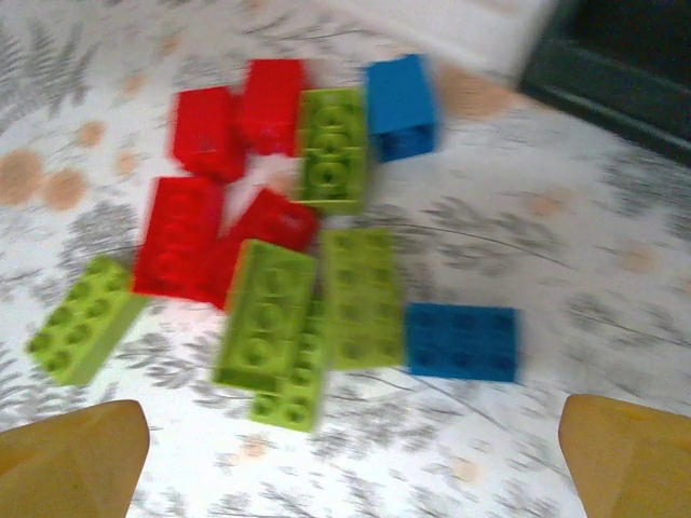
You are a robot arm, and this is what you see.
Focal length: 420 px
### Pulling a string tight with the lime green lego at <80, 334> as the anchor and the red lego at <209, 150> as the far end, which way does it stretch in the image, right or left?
Right

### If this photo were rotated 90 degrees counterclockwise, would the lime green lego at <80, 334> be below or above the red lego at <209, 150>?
Below

